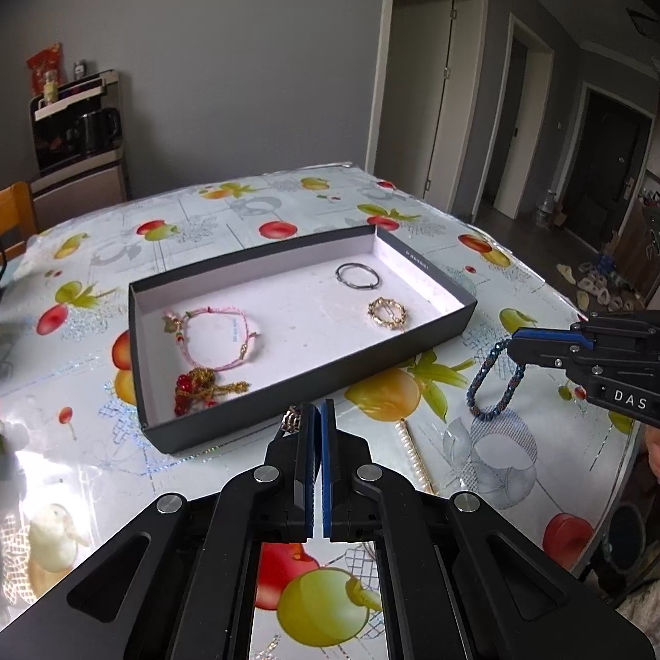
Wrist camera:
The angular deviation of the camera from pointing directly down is 46 deg.
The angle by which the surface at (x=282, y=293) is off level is 1 deg.
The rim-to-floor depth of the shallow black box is 36 millimeters.
